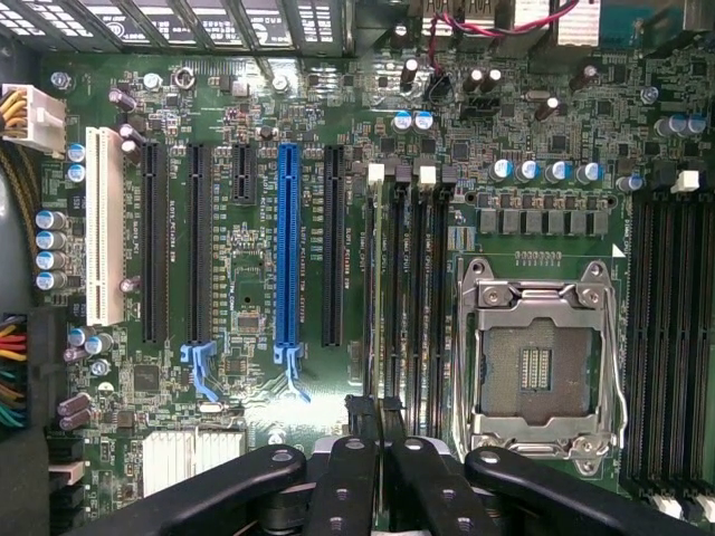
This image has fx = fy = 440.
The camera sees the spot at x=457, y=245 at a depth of 0.205 m.
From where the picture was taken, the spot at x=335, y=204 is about 0.202 m away.
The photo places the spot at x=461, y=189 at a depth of 0.204 m.
